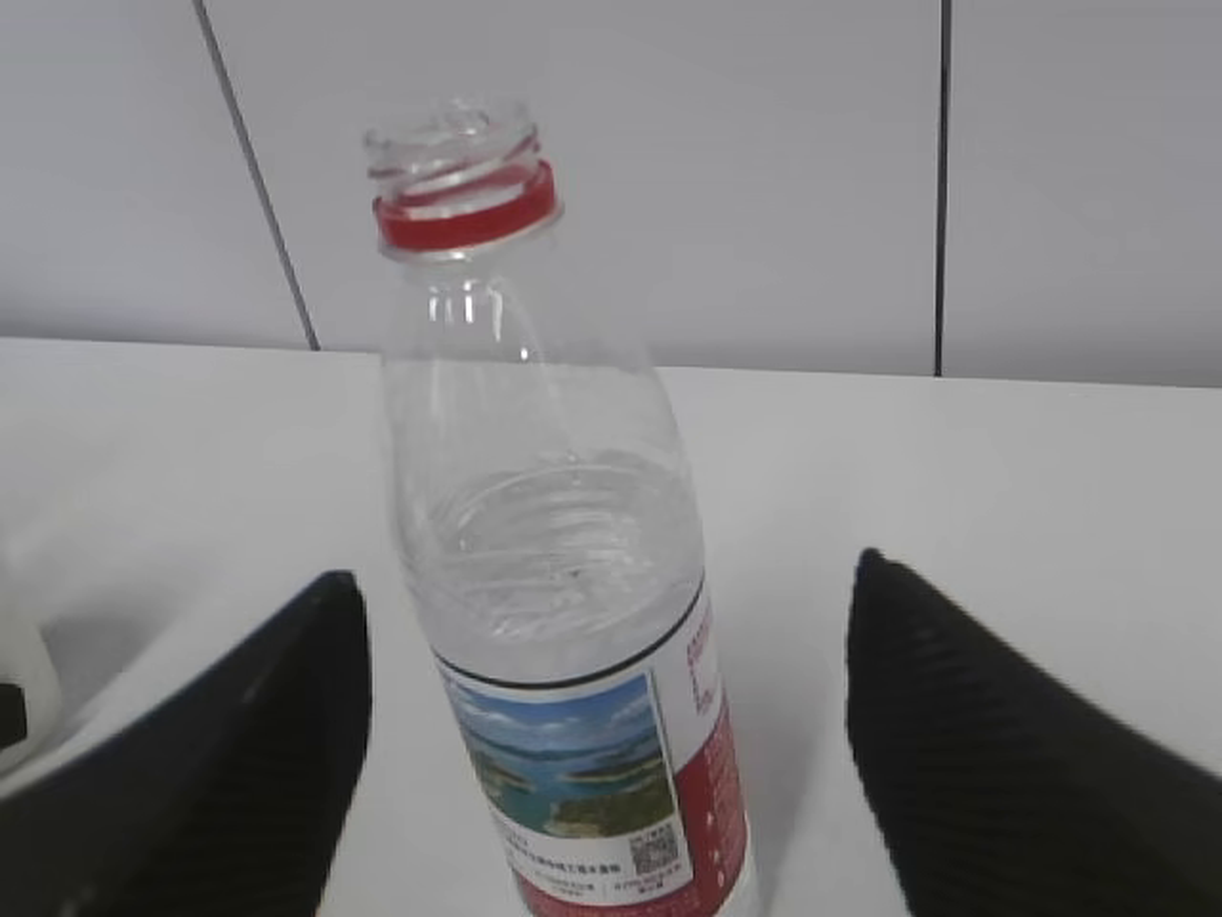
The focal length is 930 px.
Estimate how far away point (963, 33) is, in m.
0.418
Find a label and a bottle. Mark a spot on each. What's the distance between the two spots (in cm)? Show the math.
Label: at (608, 772), depth ≈ 19.2 cm
Bottle: at (545, 507), depth ≈ 17.4 cm
Offset across the image ≈ 5.7 cm
Depth offset = 19.2 − 17.4 = 1.8 cm
Straight-line distance = √(offset across the image² + depth offset²) = √(5.7² + 1.8²) = 6.0 cm
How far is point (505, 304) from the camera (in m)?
0.160
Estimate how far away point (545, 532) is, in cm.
17.4
